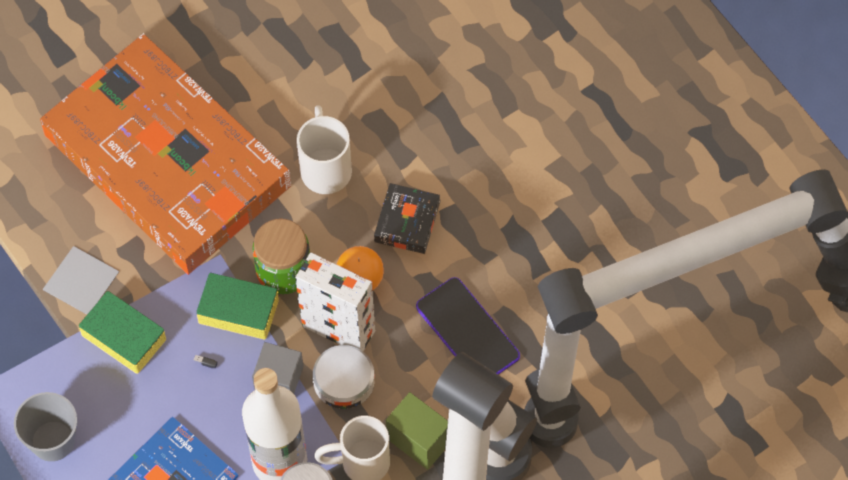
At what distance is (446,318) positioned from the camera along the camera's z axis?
3.886 m

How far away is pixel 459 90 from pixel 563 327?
0.703 m

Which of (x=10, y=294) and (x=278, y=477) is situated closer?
(x=278, y=477)

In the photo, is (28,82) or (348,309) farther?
(28,82)

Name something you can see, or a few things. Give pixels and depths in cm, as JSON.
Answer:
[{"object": "cup", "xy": [46, 425], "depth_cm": 383.1}, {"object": "mug", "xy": [360, 449], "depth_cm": 381.0}]

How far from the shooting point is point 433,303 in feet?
12.783

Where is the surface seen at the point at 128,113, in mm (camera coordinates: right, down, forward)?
(-426, -182, 3977)

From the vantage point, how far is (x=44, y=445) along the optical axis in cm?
381.9

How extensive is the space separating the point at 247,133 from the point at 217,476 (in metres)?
0.508

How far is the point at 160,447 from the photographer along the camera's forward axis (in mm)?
3810

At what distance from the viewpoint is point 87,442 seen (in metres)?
3.824

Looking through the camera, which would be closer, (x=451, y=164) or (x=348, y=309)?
(x=348, y=309)

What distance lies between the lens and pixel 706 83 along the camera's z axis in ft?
13.276

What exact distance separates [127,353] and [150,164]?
28.6 centimetres

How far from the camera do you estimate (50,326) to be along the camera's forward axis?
4786mm

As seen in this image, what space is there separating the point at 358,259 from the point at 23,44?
0.637 m

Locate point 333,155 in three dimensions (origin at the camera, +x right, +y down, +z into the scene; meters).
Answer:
(-0.131, -0.122, 4.001)

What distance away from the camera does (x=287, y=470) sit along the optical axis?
12.103ft
